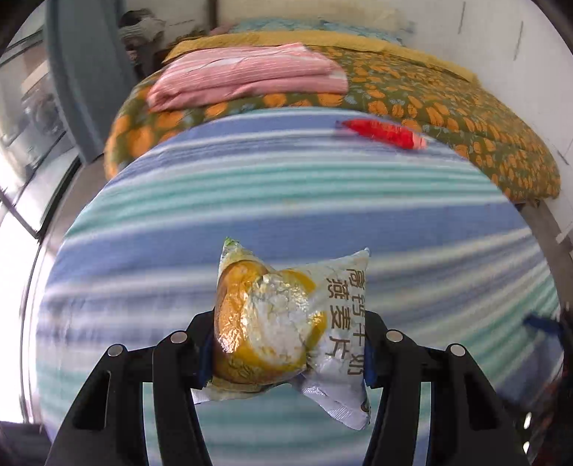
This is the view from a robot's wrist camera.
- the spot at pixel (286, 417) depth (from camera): 10.5cm
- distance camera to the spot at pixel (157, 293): 14.9cm
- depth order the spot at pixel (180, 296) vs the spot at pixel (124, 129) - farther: The spot at pixel (124, 129)
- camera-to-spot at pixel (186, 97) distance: 30.4cm
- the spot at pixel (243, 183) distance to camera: 21.8cm
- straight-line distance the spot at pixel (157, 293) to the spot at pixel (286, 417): 12.7cm
